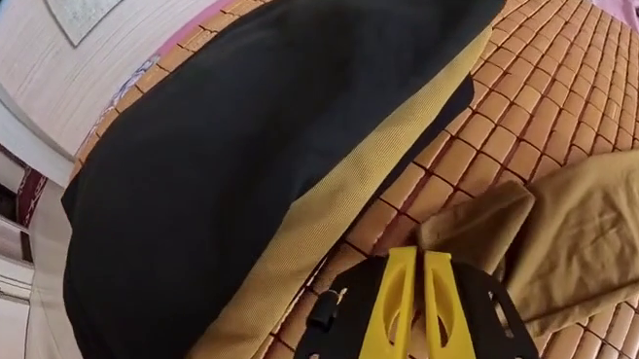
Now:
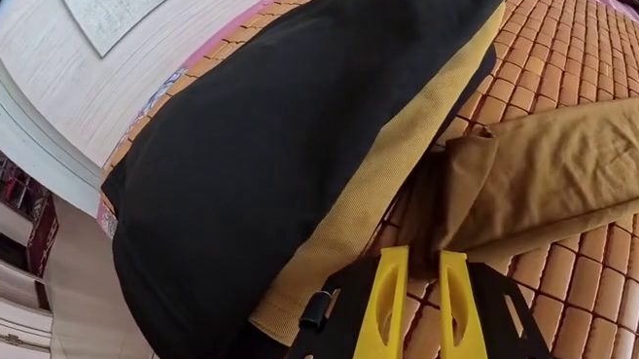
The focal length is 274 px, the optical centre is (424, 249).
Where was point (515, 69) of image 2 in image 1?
[502, 102]
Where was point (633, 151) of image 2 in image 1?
[622, 226]
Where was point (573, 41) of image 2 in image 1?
[583, 69]
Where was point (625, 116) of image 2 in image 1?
[623, 175]
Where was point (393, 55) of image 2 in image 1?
[306, 115]
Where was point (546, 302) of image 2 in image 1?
out of view
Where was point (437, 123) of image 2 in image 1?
[361, 200]
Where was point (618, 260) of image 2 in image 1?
out of view
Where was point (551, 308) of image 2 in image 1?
out of view
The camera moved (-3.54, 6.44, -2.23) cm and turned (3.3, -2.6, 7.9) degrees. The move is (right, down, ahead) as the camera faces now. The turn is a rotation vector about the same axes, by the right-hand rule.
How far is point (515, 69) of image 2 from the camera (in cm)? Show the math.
Match in image 1: (502, 102)
Lens distortion: too large to triangulate
Depth ~ 24.8 cm
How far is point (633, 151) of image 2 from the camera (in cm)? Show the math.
Match in image 1: (622, 226)
Lens distortion: too large to triangulate
Depth ~ 21.8 cm
